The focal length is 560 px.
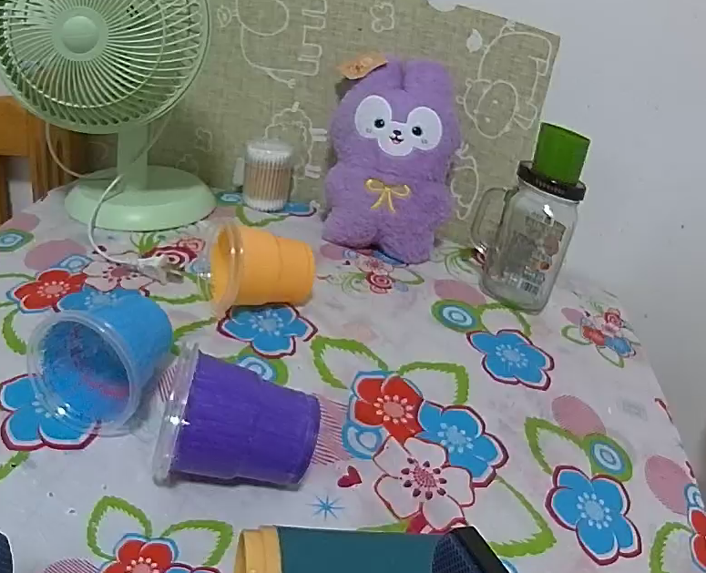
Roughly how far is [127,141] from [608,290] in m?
0.63

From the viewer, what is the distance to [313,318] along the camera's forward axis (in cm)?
47.1

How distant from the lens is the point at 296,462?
10.95 inches

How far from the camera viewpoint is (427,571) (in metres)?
0.21

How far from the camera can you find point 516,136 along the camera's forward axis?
64.1cm

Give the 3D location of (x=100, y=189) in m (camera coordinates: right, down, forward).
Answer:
(-0.282, -0.120, 0.592)

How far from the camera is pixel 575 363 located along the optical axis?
0.51m

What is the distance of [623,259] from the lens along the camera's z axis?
2.253 ft

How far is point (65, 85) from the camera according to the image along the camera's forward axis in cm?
44.5

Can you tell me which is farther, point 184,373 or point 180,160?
point 180,160

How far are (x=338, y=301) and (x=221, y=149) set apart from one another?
302 mm

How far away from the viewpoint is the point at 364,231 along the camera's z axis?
59.5 cm

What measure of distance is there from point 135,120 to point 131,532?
395 millimetres

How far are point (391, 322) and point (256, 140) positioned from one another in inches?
12.01

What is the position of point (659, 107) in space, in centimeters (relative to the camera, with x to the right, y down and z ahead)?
(38.8, -23.0, 59.6)

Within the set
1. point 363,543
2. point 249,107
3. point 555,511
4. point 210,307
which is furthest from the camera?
point 249,107

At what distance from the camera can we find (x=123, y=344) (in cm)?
28.9

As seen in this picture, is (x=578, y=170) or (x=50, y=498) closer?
(x=50, y=498)

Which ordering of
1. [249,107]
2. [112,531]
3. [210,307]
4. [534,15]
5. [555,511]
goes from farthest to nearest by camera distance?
[249,107], [534,15], [210,307], [555,511], [112,531]

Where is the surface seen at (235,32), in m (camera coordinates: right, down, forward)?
(-0.124, -0.310, 0.619)

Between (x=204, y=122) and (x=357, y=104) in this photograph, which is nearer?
(x=357, y=104)

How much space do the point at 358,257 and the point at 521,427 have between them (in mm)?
262

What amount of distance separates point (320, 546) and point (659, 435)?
0.37 meters
